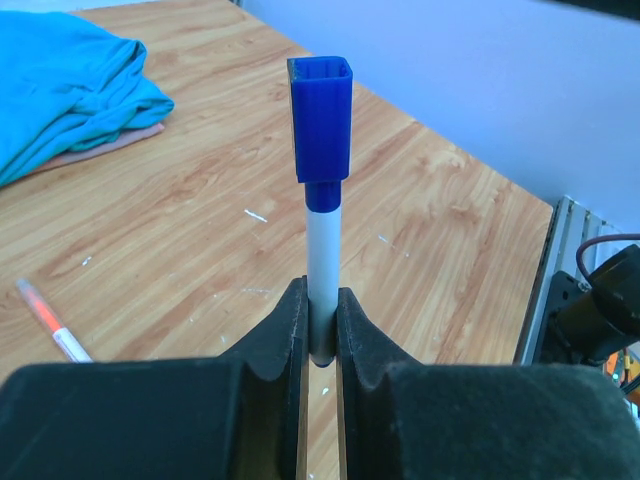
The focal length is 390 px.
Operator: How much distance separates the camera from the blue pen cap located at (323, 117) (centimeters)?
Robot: roughly 7.5 centimeters
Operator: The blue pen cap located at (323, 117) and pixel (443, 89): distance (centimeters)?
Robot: roughly 65.5 centimeters
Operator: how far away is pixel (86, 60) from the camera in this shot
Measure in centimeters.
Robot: roughly 42.1 centimeters
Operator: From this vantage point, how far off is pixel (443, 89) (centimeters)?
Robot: roughly 65.3 centimeters
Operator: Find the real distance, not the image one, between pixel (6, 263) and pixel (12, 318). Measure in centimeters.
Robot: roughly 4.9 centimeters
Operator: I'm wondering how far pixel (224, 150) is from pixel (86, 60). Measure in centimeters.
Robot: roughly 17.4 centimeters
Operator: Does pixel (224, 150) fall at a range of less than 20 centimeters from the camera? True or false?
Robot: false
